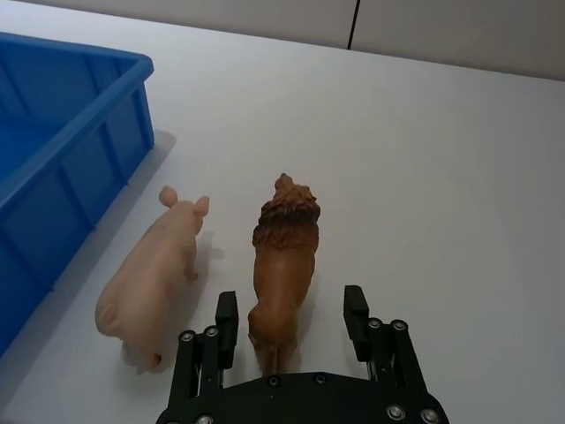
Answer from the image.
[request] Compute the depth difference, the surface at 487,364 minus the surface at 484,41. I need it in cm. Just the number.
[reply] -26.8
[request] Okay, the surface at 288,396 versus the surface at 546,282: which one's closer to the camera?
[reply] surface at 288,396
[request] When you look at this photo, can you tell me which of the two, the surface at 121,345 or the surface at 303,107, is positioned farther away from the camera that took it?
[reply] surface at 303,107
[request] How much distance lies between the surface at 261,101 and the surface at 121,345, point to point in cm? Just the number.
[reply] 27.0
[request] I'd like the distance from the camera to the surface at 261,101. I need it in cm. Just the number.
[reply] 36.6
